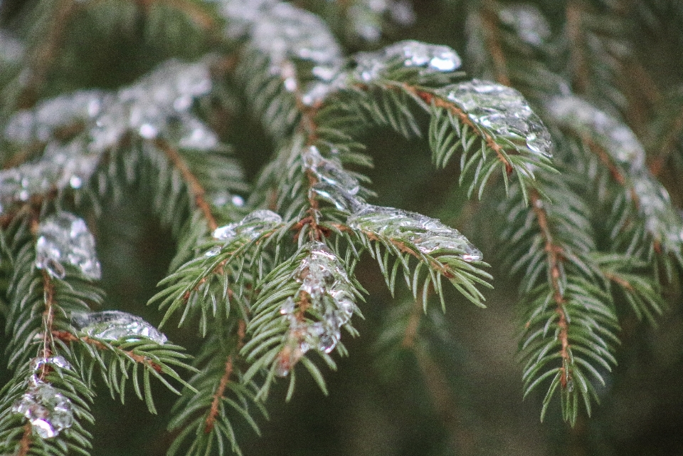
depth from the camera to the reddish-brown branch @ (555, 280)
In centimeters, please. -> 27
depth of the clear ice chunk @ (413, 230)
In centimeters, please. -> 23
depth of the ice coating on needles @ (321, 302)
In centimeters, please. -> 21
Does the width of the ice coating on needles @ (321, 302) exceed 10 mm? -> Yes.
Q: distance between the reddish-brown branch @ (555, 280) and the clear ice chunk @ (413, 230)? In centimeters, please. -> 8
